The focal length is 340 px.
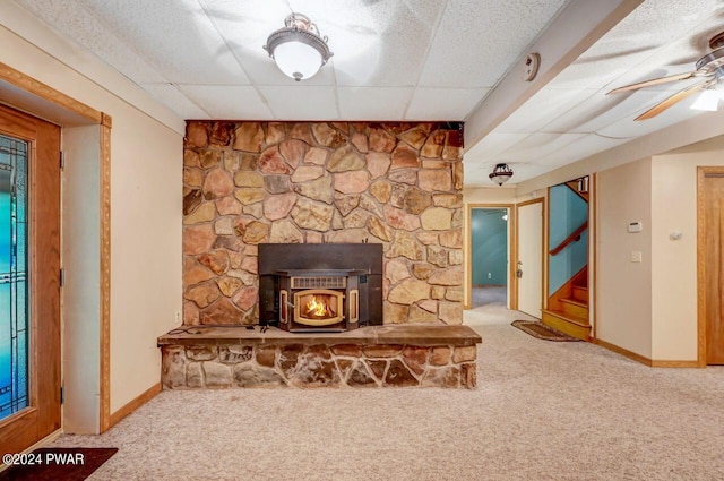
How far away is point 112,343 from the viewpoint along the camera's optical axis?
7.56 ft

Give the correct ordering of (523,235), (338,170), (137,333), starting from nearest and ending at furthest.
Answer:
1. (137,333)
2. (338,170)
3. (523,235)

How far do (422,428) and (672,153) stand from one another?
3581mm

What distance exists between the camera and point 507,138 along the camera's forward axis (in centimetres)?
328

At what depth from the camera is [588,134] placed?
3.29 metres

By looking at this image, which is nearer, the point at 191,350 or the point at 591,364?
the point at 191,350

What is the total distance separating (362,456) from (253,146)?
2743 millimetres

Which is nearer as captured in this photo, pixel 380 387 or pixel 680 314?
pixel 380 387

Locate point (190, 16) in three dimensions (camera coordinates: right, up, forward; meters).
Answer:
(-0.89, 1.16, 1.74)

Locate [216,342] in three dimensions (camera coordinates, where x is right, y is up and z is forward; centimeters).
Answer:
(-121, -85, 280)

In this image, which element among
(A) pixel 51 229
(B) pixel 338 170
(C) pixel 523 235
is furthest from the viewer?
(C) pixel 523 235

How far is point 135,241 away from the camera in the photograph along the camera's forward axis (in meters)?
2.55

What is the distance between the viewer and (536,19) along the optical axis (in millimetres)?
1741

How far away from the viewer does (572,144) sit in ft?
11.9

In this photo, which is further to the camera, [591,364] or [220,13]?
[591,364]

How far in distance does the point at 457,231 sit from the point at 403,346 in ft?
4.05

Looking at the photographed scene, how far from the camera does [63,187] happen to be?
7.17ft

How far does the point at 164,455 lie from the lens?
1982 mm

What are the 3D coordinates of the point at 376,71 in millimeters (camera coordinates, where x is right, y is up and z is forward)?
(96, 1150, 2293)

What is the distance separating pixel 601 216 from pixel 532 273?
71.6 inches

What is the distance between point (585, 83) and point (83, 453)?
3803 millimetres

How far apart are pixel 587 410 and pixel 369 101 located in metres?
2.92

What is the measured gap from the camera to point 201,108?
2.94 metres
